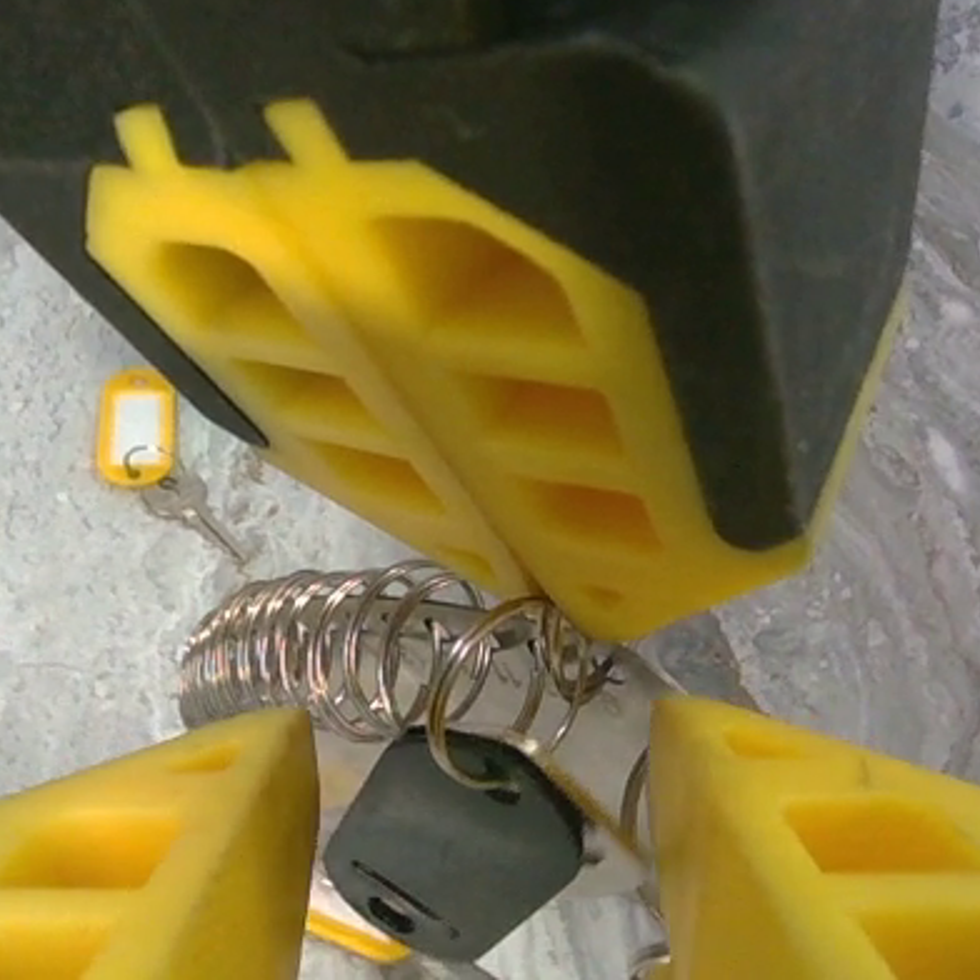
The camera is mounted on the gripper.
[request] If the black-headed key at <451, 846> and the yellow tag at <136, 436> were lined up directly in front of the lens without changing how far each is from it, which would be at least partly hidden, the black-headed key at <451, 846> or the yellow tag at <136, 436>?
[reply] the yellow tag
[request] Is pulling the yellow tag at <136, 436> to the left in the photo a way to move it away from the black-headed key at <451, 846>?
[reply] yes
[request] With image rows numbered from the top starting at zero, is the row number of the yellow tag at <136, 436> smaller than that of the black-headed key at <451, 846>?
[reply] yes
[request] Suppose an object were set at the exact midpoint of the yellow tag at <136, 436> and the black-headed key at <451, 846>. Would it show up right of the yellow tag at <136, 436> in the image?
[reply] yes
